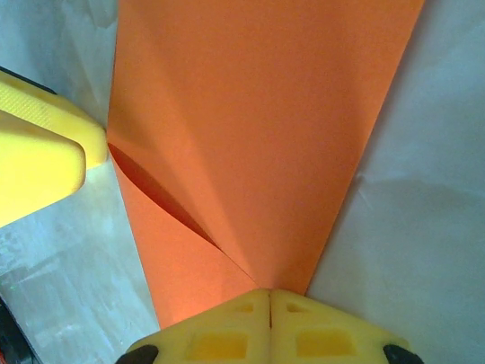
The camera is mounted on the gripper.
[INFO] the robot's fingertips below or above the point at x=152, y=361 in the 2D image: Above
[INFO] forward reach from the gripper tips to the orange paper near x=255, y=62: 1.7 centimetres
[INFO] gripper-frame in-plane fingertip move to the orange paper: Left by 0.3 centimetres, up by 6.0 centimetres
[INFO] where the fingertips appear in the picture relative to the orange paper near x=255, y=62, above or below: Below
